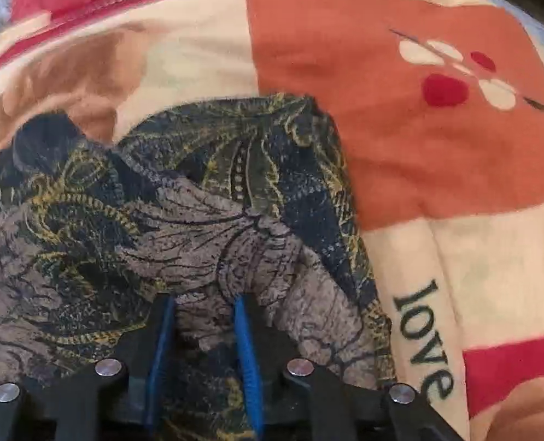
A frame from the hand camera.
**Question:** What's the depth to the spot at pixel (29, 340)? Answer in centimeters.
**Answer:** 10.4 cm.

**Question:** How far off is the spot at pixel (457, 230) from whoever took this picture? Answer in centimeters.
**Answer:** 17.5 cm.

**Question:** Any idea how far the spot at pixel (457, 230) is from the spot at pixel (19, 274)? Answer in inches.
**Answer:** 8.9 in.

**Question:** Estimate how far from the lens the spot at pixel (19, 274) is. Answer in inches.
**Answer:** 4.4 in.

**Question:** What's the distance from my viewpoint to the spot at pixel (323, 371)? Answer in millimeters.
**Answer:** 80 mm.

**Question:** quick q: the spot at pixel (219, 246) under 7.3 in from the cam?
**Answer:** Yes.

